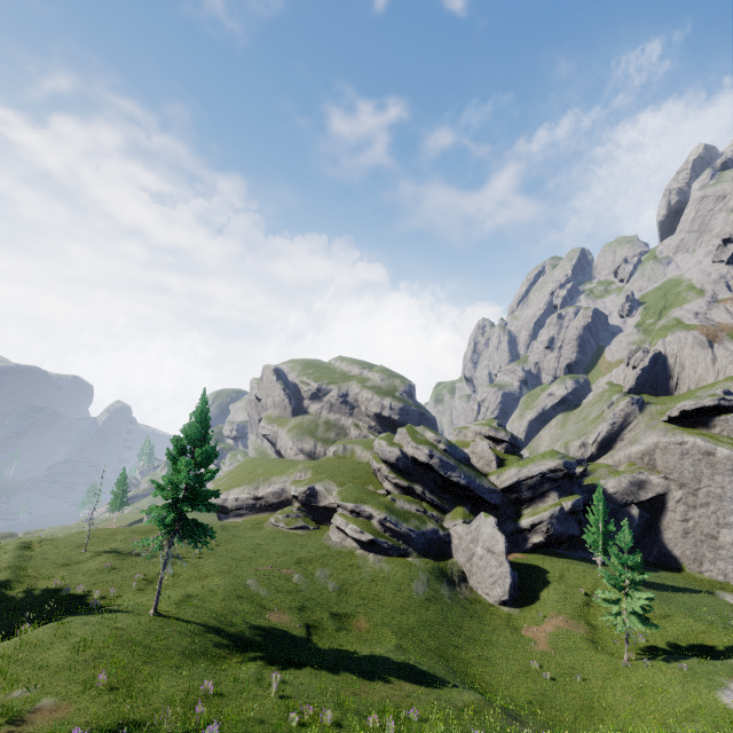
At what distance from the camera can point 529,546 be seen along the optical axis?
158 feet

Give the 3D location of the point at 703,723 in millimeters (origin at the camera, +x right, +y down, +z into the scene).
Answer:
(19600, 20731, 21297)

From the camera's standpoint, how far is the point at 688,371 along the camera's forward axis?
234 ft

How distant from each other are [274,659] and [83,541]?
1096 inches

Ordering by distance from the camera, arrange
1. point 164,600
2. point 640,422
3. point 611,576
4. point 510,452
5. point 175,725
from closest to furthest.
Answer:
point 175,725 → point 164,600 → point 611,576 → point 510,452 → point 640,422

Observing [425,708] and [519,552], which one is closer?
[425,708]

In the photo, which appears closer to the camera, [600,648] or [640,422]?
[600,648]

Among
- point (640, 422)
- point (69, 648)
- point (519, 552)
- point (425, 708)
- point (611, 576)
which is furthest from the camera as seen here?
point (640, 422)

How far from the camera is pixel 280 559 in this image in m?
38.9

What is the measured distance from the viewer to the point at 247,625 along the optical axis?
26656 mm

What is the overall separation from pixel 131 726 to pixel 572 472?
51510 mm

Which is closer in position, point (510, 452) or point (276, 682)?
point (276, 682)

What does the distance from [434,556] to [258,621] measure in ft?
80.7

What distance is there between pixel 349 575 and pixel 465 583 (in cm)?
1436

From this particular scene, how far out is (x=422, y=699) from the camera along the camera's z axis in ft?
71.9

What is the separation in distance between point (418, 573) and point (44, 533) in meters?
78.0

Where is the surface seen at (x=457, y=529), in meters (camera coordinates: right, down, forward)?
(11.59, 20.78, 46.66)

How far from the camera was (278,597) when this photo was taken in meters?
31.8

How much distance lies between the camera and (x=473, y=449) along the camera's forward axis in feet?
190

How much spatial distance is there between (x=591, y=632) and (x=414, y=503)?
71.7 ft

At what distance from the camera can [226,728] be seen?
1589 cm

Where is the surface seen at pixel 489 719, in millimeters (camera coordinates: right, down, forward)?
(6955, 19959, 20703)

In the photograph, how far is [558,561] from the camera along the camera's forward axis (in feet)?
149
